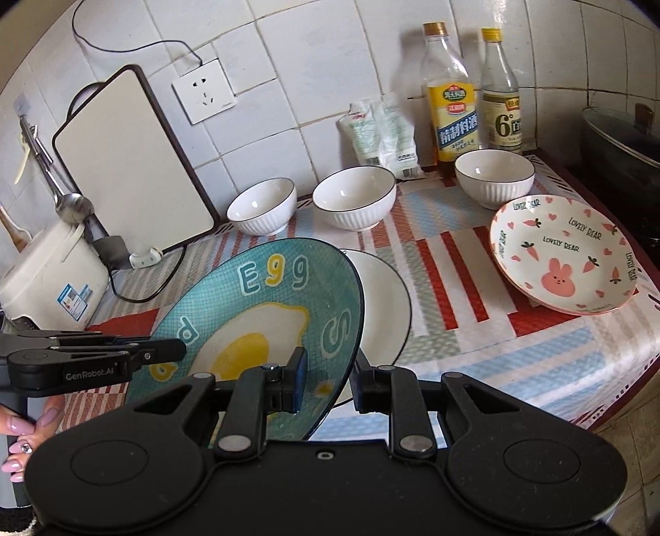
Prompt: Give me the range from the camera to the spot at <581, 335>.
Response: Approximately 22.7 cm

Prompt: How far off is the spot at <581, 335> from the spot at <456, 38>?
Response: Approximately 46.9 cm

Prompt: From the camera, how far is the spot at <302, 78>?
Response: Approximately 40.7 cm

